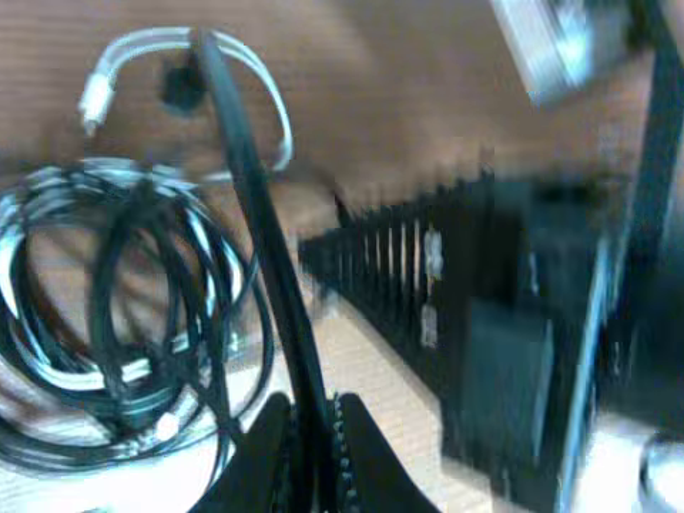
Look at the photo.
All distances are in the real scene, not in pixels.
> Based on this photo, what's the distance between the spot at pixel (277, 148) and the spot at pixel (681, 358)?
0.183 m
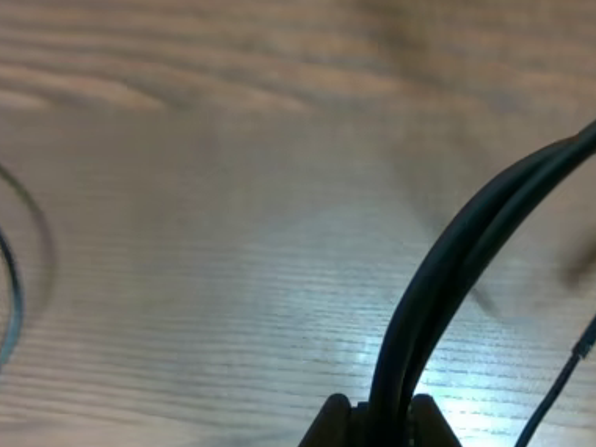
> Based on this photo, what's the distance between the spot at pixel (115, 143) and the spot at pixel (314, 46)?
0.115 m
